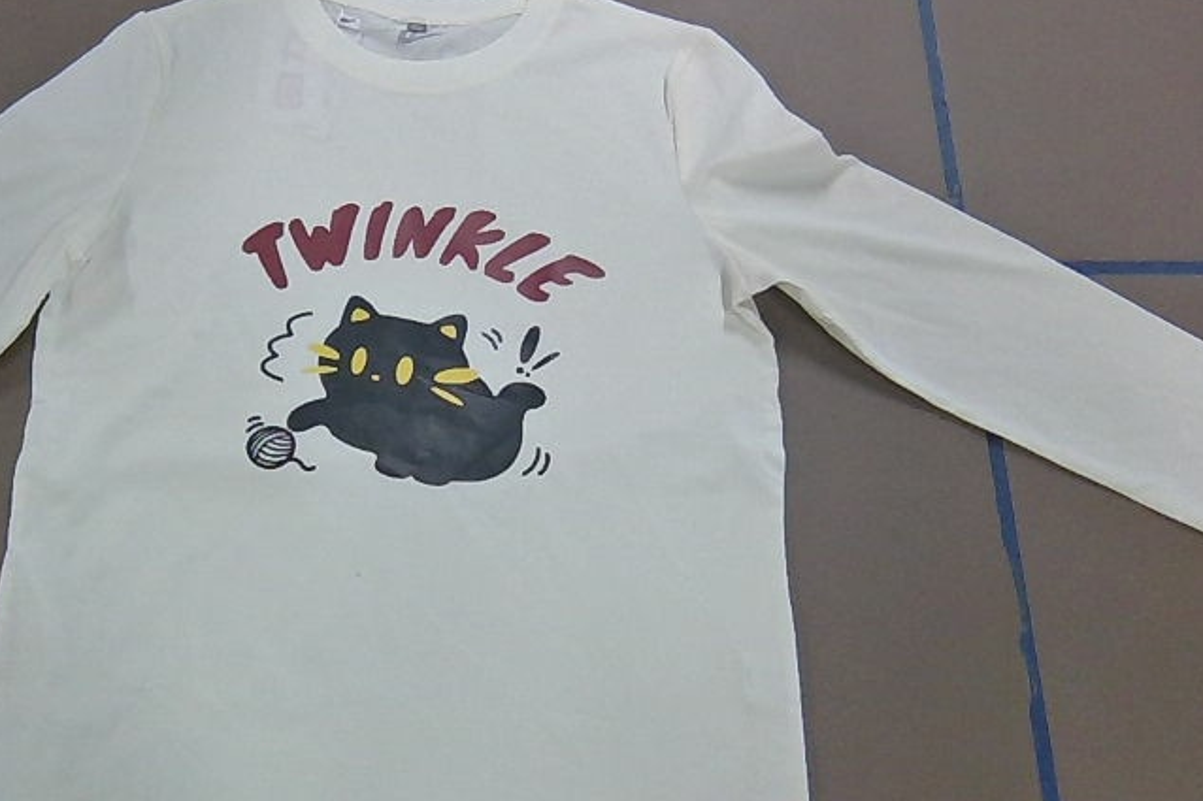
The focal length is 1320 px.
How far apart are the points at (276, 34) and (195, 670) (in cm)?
46.3
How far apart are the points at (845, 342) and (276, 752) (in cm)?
45.4
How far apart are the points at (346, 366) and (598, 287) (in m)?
0.18
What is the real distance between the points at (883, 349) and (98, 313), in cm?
52.4
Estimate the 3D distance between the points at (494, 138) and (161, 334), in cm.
27.2
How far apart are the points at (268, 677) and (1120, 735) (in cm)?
51.4
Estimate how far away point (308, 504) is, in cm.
83.4
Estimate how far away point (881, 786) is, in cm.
78.4
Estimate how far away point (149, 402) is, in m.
0.86
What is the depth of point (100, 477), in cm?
83.5
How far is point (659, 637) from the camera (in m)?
0.81
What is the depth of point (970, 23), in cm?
97.9
